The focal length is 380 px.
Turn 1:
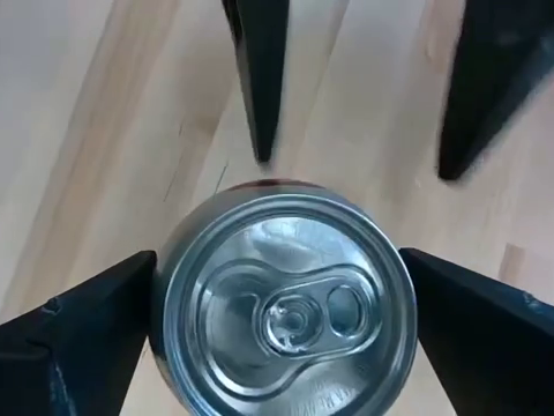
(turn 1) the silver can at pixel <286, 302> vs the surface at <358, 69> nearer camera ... The silver can at pixel <286, 302>.
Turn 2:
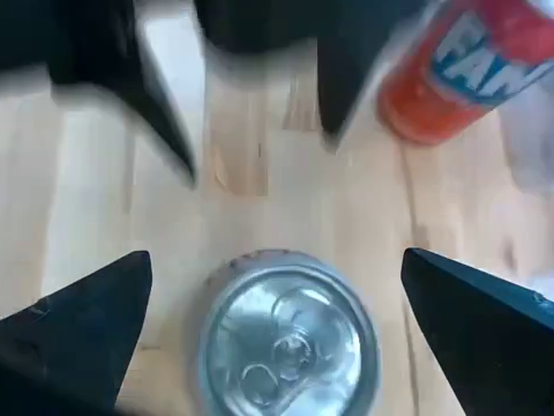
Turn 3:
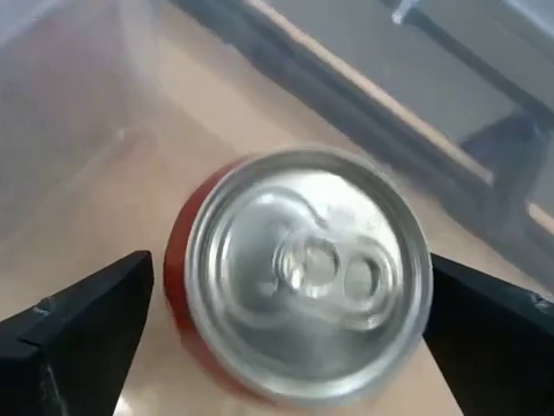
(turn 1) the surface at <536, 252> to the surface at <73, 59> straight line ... 11.1 in.
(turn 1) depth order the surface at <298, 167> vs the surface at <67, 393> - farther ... The surface at <298, 167>.
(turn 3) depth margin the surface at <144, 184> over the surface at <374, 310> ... 4.8 in.
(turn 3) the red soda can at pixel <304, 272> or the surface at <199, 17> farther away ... The surface at <199, 17>.
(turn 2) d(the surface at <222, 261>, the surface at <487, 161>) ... 8.3 in.
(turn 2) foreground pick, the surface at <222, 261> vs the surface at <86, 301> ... The surface at <86, 301>.
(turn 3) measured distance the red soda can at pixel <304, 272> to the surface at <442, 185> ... 7.3 in.
